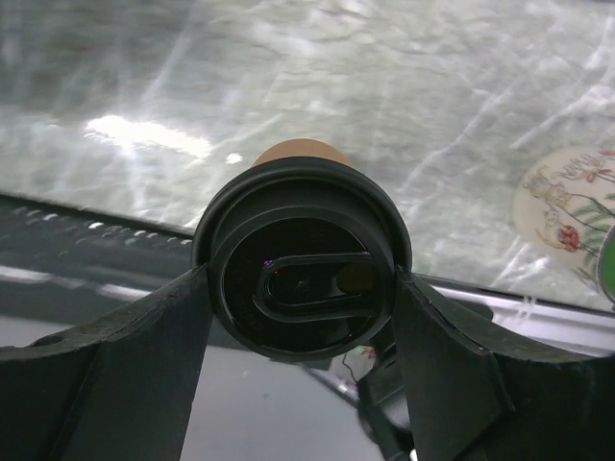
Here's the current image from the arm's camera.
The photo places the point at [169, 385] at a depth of ten centimetres.
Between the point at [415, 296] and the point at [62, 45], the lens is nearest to the point at [415, 296].
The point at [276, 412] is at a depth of forty-three centimetres.
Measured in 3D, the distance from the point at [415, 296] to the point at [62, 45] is thirty-two centimetres.
